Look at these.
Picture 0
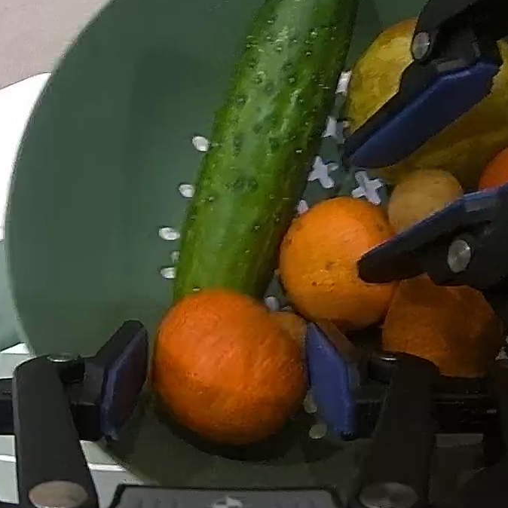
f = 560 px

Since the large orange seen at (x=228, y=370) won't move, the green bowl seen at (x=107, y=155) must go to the right in the image to meet it.
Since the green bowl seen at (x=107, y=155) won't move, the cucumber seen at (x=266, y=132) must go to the left in the image to meet it.
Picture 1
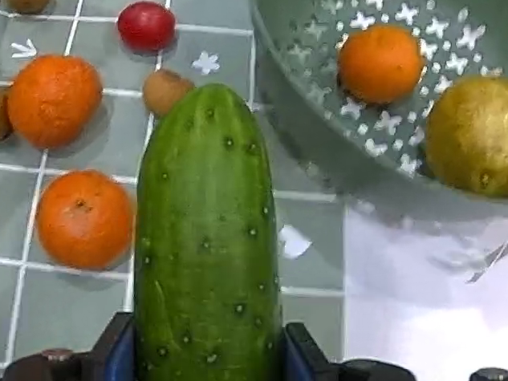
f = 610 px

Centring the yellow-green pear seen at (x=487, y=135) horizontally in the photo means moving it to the left.
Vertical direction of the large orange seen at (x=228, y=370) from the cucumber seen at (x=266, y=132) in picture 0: down
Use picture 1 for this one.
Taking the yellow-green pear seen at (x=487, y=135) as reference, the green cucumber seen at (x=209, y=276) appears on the left side in the photo.
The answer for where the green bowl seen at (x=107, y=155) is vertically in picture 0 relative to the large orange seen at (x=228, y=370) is up.
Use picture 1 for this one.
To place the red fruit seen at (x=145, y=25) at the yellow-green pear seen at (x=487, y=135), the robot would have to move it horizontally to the right in the image.
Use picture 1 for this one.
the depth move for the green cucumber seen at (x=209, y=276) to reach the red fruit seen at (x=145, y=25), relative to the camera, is farther
